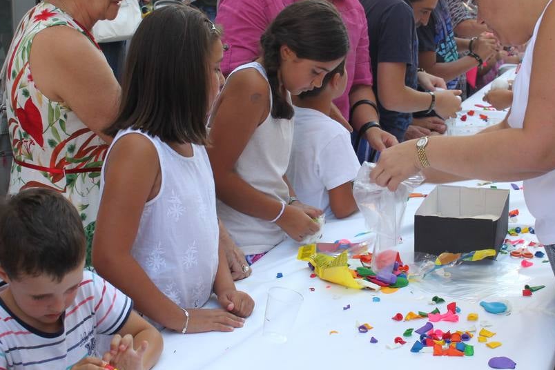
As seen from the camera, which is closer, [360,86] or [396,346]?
[396,346]

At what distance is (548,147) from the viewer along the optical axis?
2.05m

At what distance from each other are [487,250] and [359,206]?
0.41 metres

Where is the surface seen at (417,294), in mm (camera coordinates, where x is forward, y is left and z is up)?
(2579, -393, -308)

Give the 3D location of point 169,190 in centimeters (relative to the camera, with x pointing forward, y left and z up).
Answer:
(230, 27, -1)

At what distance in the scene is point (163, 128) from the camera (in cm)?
228

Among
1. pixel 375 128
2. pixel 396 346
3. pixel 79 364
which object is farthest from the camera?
pixel 375 128

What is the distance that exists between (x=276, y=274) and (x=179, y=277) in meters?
0.41

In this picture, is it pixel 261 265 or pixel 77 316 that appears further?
pixel 261 265

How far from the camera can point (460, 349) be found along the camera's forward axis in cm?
221

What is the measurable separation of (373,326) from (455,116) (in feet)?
7.57

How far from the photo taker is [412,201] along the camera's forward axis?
3.50 metres

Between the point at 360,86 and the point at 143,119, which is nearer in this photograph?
the point at 143,119

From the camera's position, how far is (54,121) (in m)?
2.53

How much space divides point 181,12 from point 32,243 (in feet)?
2.49

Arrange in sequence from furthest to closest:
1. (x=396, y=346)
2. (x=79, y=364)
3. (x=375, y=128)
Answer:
(x=375, y=128) → (x=396, y=346) → (x=79, y=364)

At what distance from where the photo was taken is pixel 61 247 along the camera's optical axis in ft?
6.17

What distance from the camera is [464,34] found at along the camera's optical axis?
6045 mm

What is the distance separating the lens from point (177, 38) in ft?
7.44

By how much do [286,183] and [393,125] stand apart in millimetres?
1301

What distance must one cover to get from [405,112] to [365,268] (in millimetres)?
1561

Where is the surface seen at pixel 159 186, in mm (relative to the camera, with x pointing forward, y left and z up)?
(2288, 291, -4)

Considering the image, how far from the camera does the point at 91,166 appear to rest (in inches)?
103
